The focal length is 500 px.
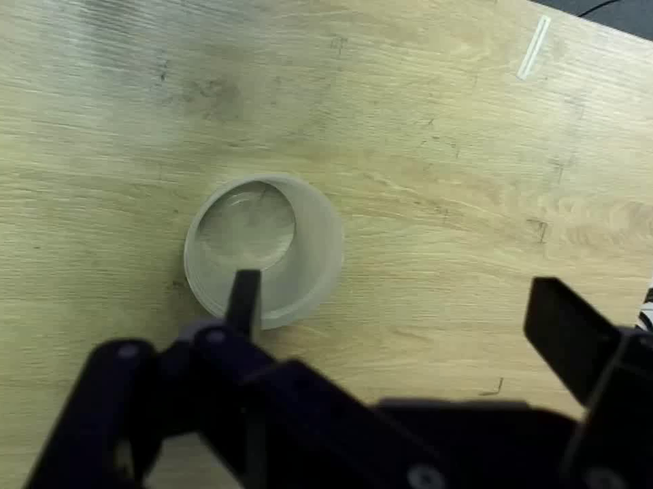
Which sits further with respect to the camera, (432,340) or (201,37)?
(432,340)

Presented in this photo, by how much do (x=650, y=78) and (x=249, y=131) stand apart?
1.334 ft

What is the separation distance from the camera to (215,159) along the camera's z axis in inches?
15.58

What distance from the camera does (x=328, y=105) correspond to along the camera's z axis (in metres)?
0.416

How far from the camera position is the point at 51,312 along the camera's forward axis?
0.381 m

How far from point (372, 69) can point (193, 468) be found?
0.392 metres

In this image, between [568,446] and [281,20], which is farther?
[281,20]

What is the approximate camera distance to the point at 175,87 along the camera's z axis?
1.221ft

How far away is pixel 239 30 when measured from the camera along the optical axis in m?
0.378

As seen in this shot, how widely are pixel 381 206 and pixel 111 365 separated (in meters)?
0.374

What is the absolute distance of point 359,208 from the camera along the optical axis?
0.450 metres

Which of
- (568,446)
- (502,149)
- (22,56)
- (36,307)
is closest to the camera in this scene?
(568,446)

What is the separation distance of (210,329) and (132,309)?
0.318 metres

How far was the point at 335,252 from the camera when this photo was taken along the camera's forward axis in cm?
36.8

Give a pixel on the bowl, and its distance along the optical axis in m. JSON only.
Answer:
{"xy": [287, 252], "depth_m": 0.435}

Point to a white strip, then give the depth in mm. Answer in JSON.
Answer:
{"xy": [534, 47], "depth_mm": 466}

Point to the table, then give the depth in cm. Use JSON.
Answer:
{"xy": [56, 306], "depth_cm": 38.1}

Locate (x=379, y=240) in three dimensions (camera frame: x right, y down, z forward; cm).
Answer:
(4.8, -0.4, 46.5)

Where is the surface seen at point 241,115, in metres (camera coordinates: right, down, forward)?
(-0.068, -0.103, 0.394)

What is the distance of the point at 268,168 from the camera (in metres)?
0.413
